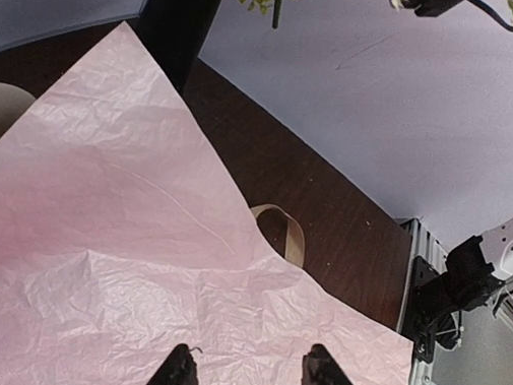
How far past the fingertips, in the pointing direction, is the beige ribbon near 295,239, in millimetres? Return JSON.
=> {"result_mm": 305}
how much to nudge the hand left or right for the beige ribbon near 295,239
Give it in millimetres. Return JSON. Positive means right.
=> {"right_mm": 59}
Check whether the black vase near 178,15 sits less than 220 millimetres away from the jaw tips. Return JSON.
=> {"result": false}
